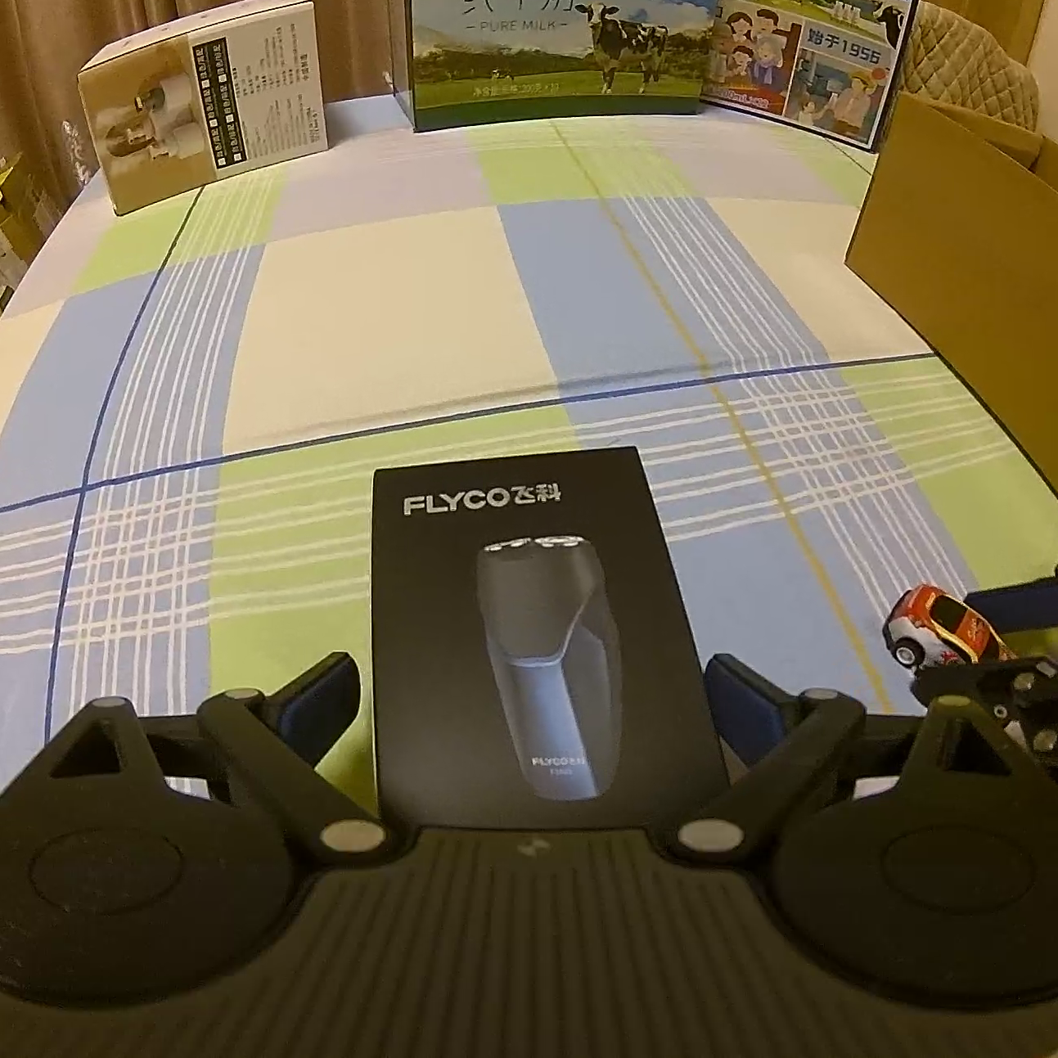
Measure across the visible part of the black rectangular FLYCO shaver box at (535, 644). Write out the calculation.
Actual size ≈ 7.3 cm
Edges: (373, 658), (689, 631)
Size in the image = sqrt((689 - 373)^2 + (658 - 631)^2) = 317 px
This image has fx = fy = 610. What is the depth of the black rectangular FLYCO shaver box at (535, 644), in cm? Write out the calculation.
Distance from the camera = focal length * actual size / size in the image = 610 * 7.3 / 317 = 14.0 cm
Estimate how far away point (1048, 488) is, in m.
0.241
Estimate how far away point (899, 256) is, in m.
0.292
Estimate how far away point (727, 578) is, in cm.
20.8
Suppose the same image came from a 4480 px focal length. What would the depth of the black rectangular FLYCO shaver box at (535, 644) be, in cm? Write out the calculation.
Distance from the camera = focal length * actual size / size in the image = 4480 * 7.3 / 317 = 103.2 cm
